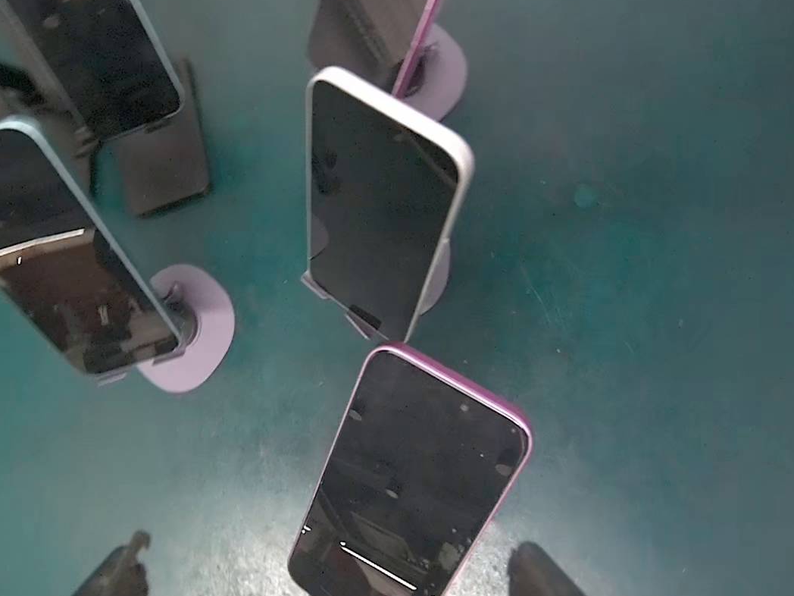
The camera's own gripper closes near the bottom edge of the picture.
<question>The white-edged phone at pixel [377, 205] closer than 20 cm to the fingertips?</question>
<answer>yes</answer>
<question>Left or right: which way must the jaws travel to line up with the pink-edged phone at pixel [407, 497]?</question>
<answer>right</answer>
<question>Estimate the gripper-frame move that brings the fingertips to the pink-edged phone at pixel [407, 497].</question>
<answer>3.7 cm right, 8.9 cm down and 9.5 cm forward</answer>
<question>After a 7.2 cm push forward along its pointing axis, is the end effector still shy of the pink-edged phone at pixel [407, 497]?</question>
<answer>yes</answer>
